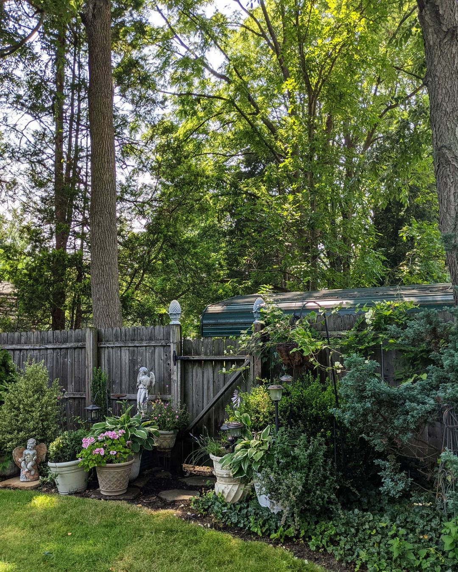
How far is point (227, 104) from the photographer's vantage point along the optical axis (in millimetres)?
12430

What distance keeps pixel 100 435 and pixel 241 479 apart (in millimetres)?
1745

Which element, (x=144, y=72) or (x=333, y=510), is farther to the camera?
(x=144, y=72)

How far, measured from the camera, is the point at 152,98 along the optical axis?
11.5m

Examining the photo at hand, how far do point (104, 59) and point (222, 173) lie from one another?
4835 mm

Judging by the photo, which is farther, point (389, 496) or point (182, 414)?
point (182, 414)

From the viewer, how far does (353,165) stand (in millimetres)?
10281

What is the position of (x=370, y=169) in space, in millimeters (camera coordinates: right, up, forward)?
(2111, 1749, 6449)

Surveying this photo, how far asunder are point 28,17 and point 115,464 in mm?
8484

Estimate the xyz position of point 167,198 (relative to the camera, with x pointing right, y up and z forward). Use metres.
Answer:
(-1.67, 2.39, 11.69)

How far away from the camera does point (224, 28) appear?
12.3m

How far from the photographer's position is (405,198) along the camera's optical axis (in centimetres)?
741

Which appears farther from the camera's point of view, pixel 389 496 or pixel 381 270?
pixel 381 270

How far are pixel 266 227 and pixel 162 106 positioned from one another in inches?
173

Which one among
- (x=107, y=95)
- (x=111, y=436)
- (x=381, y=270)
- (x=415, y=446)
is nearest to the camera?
(x=415, y=446)

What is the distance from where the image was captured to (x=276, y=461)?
3695mm

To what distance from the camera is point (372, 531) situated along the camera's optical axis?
3.18 metres

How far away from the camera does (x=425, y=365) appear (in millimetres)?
3746

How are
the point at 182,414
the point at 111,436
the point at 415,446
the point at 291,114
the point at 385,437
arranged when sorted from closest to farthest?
the point at 385,437
the point at 415,446
the point at 111,436
the point at 182,414
the point at 291,114

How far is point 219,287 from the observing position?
12.4 m

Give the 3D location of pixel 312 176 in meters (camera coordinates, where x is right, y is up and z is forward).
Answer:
(1.96, 2.57, 10.07)

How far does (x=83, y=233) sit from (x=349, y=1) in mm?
8043

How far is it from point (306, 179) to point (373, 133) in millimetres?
4645
